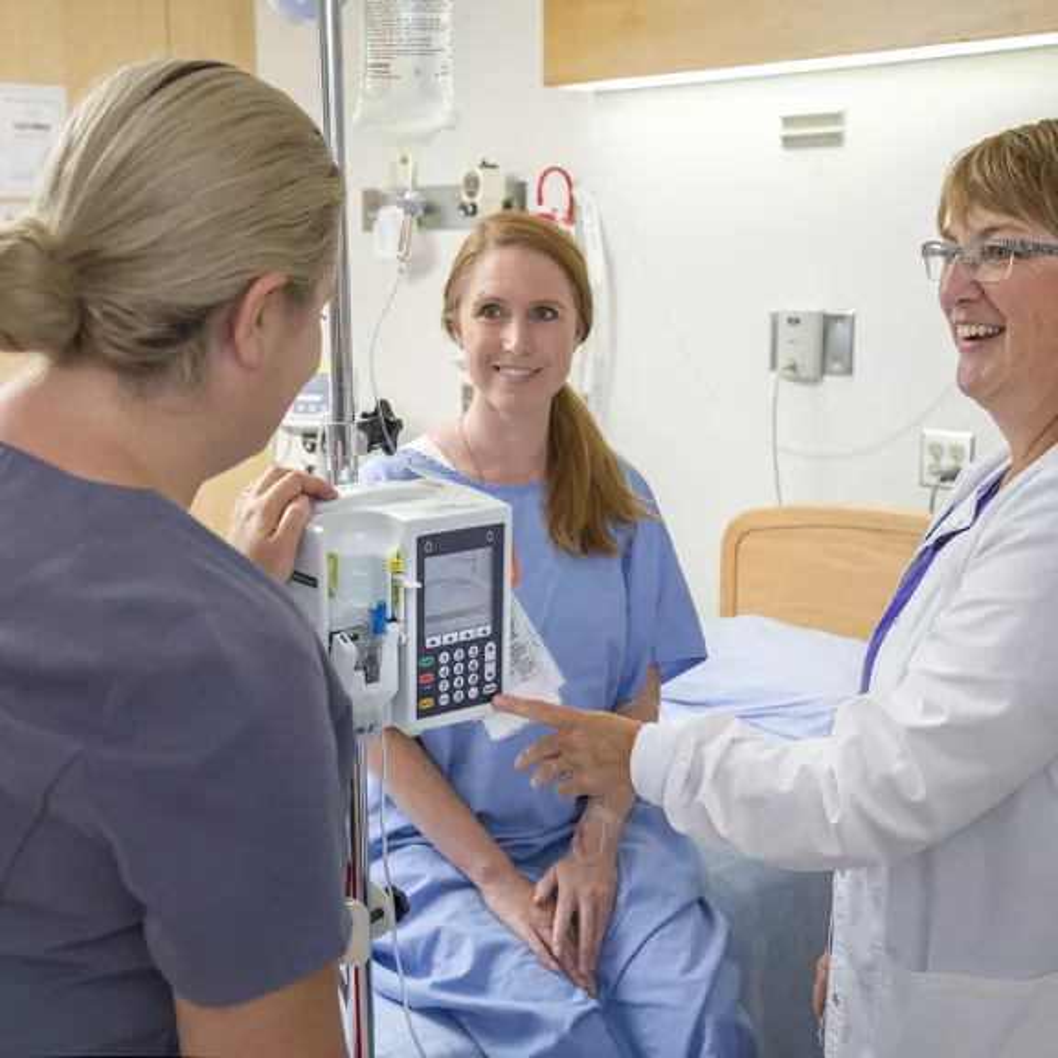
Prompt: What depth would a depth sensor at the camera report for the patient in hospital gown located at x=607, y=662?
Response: I'd say 2.89 metres.

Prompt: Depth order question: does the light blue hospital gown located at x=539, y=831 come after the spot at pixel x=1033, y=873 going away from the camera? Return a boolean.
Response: True

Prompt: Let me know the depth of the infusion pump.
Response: Around 2.15 metres.

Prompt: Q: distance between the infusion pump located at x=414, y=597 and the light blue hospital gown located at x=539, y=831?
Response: Estimated: 0.79 metres.

